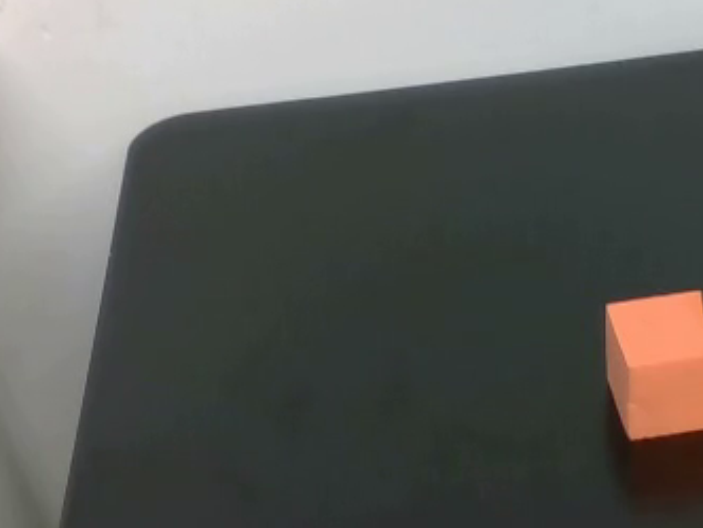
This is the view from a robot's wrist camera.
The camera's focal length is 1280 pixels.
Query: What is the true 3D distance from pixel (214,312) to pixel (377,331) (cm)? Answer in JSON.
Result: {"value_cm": 7.7}
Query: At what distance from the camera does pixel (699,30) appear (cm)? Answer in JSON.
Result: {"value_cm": 72.8}
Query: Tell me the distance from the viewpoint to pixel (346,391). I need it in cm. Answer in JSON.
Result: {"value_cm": 53.5}
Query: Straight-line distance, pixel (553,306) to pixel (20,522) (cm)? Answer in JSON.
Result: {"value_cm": 49.9}
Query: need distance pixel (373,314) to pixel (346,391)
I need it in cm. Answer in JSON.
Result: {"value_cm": 5.1}
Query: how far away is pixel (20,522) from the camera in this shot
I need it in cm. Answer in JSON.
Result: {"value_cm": 91.4}
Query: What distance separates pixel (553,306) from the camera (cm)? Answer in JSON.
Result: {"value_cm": 56.4}
